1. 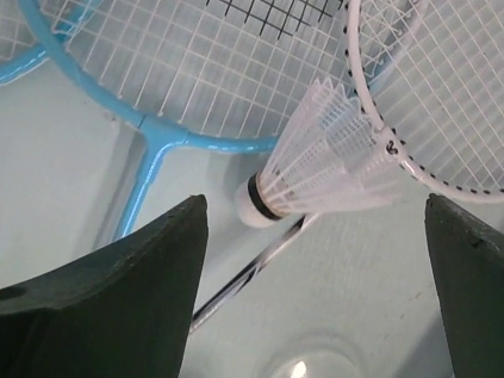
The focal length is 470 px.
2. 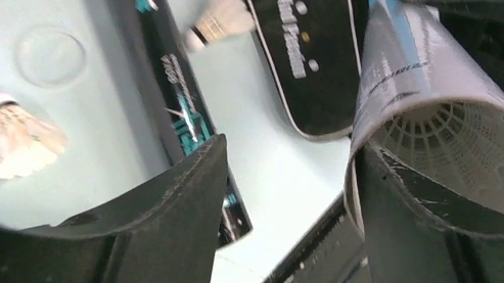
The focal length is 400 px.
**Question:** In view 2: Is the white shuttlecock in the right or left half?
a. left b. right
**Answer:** a. left

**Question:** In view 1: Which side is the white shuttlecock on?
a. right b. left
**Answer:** a. right

